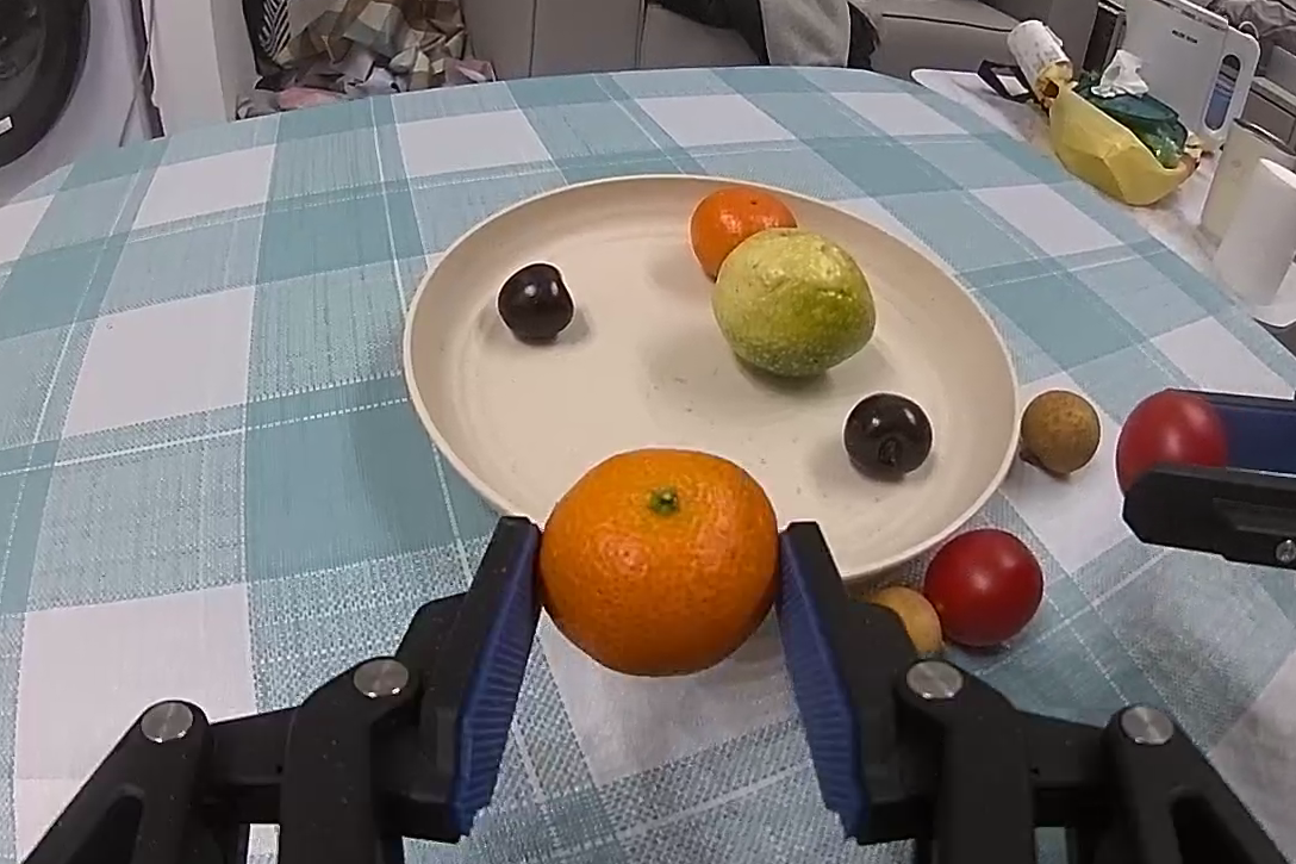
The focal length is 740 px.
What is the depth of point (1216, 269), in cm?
62.1
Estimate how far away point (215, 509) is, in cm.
20.3
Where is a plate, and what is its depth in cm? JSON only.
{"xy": [488, 436], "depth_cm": 23.7}
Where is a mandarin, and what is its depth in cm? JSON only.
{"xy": [658, 561], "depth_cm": 11.5}
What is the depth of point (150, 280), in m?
0.291
